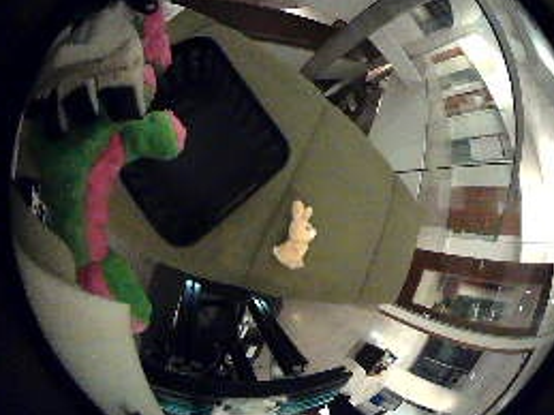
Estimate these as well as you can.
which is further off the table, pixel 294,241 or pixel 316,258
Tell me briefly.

The one that's higher is pixel 294,241.

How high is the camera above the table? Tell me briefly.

The camera is 445 mm above the table.

